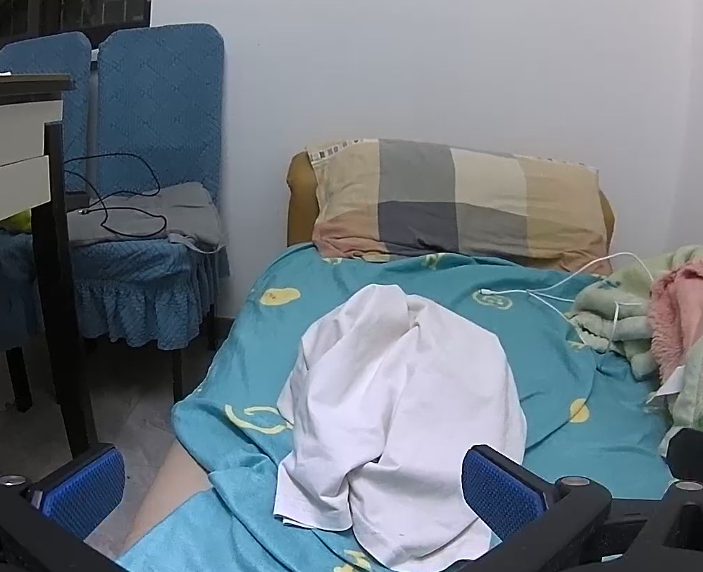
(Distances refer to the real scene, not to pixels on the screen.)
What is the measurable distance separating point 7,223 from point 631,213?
1.674m

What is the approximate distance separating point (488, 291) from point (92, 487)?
922mm

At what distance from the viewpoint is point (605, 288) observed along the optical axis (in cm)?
89.3

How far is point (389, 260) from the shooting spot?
1.055 metres

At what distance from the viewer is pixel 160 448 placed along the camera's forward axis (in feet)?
3.505

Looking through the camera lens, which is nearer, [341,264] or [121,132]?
[341,264]

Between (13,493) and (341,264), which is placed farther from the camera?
(341,264)

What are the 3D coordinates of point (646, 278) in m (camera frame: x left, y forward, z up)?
(-0.526, 0.823, 0.020)

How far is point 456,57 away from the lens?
128.3cm

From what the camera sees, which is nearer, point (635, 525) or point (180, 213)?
point (635, 525)

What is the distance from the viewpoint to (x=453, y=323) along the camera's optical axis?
0.549m

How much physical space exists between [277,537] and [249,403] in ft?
0.711

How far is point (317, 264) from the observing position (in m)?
1.031

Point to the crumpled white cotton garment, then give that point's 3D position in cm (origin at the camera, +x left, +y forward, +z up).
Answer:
(396,432), at (-4.0, 43.4, -12.4)

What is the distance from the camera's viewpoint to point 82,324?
1.085m

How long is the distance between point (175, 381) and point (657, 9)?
1690mm

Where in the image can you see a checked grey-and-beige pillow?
(459, 199)

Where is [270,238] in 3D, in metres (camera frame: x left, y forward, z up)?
(0.227, 1.460, 0.134)

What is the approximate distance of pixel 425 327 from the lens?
20.50 inches
